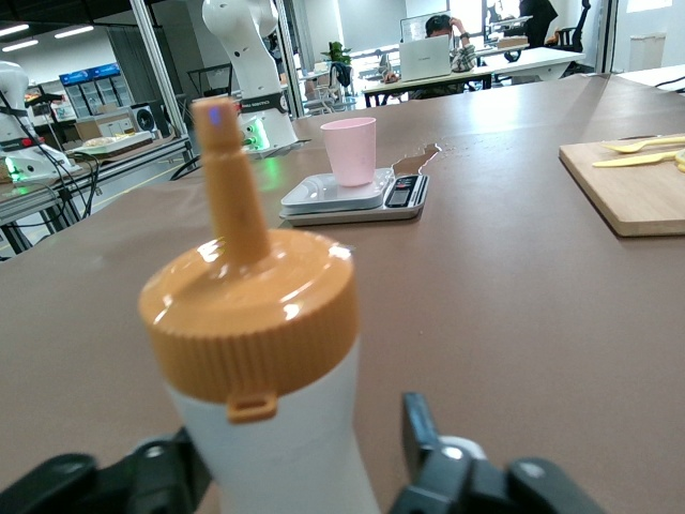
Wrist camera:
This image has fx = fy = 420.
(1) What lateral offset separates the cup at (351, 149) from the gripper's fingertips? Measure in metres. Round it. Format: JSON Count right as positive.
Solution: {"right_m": 0.02}
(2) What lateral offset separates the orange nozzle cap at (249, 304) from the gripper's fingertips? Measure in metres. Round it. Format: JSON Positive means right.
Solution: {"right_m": -0.01}
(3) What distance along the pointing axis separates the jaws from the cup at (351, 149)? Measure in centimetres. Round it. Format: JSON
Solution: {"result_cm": 41}
